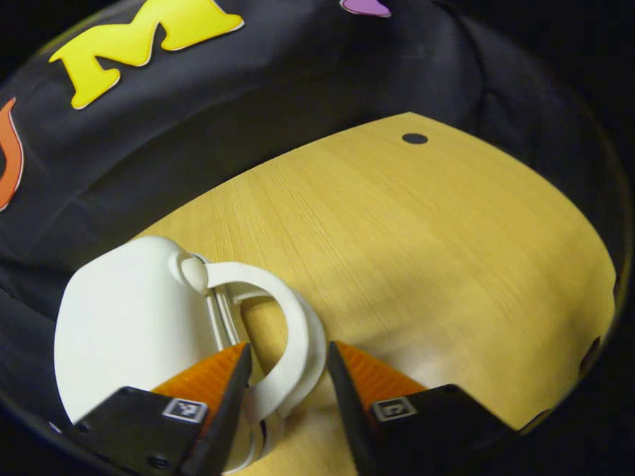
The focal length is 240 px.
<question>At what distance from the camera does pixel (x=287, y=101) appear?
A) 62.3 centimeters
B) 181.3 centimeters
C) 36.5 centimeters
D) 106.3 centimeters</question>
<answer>C</answer>
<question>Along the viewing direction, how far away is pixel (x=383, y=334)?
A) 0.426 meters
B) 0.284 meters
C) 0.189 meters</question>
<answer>C</answer>
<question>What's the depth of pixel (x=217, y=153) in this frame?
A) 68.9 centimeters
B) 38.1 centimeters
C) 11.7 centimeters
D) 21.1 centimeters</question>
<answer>B</answer>
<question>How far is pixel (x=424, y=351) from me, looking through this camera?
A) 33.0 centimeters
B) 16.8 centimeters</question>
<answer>B</answer>
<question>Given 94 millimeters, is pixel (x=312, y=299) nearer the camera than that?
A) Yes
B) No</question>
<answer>B</answer>
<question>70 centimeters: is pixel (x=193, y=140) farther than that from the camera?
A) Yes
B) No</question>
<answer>B</answer>
